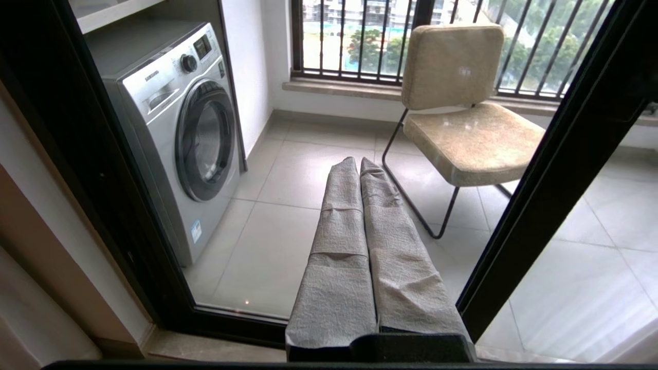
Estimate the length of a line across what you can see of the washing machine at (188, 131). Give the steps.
Real span ≈ 82.3 cm
Edges: (143, 20), (222, 214)
Apparent span = √((222 - 143)² + (214 - 20)²) = 209 px
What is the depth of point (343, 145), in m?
2.058
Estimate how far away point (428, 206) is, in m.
1.708
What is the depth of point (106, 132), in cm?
68.9
